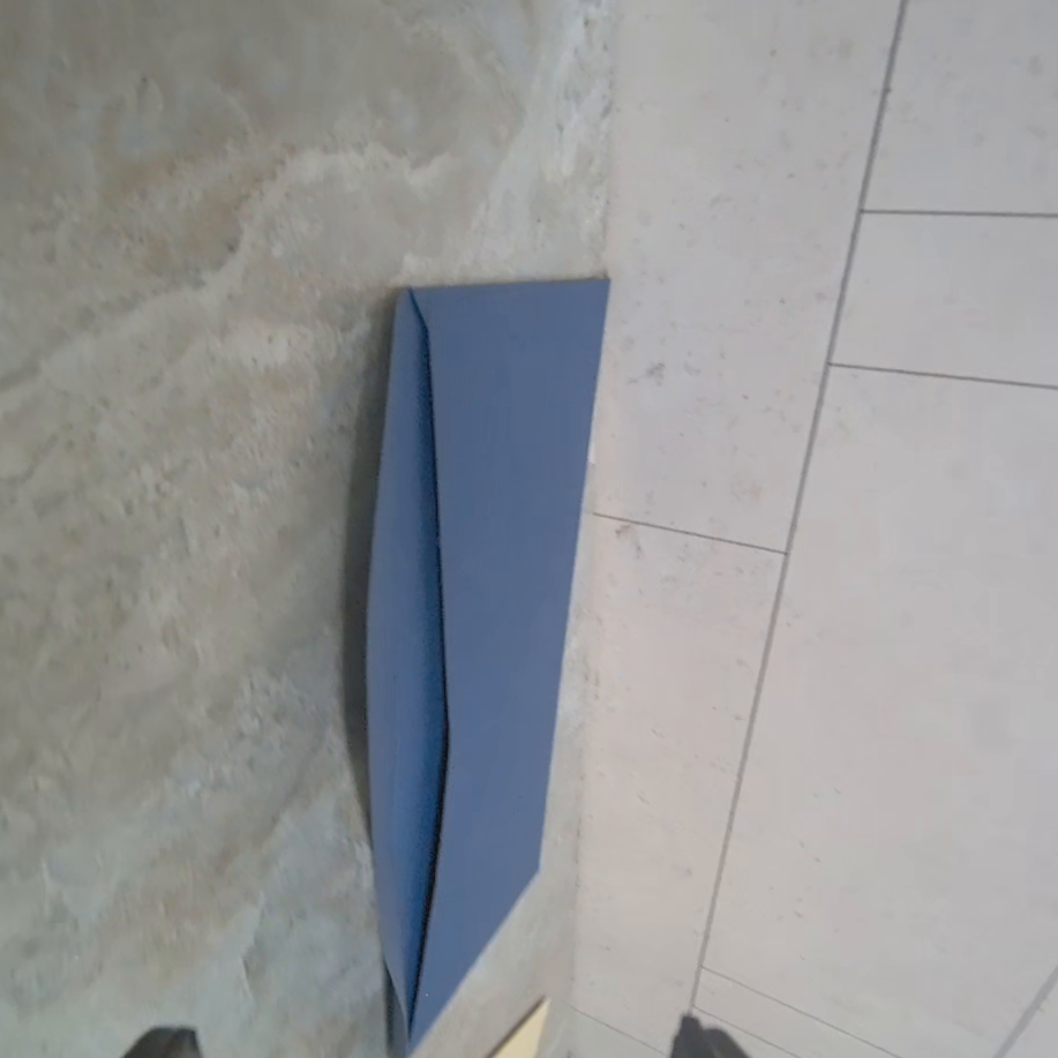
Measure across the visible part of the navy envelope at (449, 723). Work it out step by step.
Real size ≈ 21.1 cm
Endpoints: (411, 1046), (503, 285)
Size in the image = √((503 - 411)² + (1046 - 285)²) = 767 px
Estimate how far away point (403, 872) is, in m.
0.21
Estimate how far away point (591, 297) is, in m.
0.23
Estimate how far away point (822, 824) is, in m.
0.34
